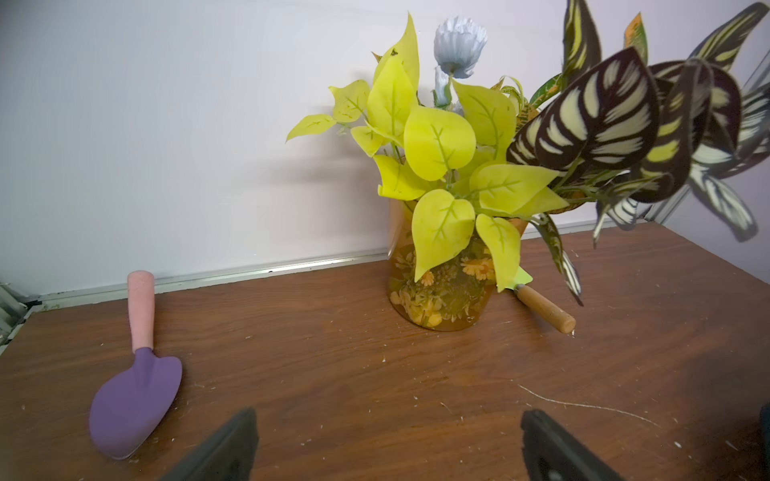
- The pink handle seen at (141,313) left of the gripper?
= Yes
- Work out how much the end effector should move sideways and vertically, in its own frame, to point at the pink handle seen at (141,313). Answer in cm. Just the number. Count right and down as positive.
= (-28.9, 10.8)
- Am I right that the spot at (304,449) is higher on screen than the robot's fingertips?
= No
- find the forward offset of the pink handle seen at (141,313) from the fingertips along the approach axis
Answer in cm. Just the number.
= 19.8
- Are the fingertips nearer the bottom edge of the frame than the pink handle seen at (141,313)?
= Yes
